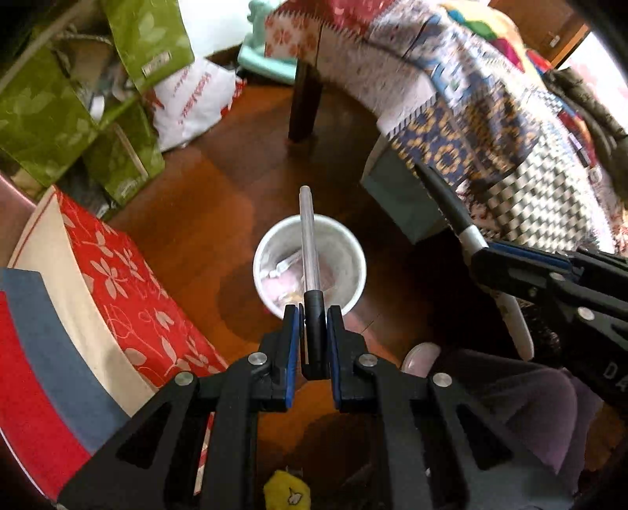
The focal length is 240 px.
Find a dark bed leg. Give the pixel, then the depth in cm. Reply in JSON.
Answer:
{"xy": [304, 106], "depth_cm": 51.4}

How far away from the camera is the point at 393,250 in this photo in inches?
24.52

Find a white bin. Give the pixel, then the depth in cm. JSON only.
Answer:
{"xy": [353, 251], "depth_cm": 40.7}

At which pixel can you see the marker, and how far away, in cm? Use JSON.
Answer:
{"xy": [451, 204], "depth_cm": 11.1}

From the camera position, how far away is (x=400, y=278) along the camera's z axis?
605 mm

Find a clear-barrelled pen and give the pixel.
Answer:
(307, 239)

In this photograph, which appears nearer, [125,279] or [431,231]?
[125,279]

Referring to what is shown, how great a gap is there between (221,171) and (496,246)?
2.153ft

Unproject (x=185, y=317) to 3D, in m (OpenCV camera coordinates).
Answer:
(-0.293, 0.146, 0.476)

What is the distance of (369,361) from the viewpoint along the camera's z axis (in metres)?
0.076

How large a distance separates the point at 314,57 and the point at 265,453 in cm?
88.7

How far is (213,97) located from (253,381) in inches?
29.50

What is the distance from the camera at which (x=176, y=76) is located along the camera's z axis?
1.440 feet

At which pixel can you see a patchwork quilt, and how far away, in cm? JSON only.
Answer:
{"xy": [491, 102], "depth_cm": 21.3}

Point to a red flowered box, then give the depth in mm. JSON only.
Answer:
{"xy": [122, 283], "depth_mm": 299}

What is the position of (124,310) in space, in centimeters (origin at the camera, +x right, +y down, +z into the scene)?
(-26.7, 8.0, 25.4)

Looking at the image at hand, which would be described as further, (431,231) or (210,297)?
(431,231)

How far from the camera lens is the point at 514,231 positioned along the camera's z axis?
262 millimetres

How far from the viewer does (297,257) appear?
1.768 feet

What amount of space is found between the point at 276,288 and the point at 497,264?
476 mm

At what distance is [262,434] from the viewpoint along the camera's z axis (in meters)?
0.461

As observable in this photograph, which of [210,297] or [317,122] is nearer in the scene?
[210,297]

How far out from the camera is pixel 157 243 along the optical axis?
1.733 ft
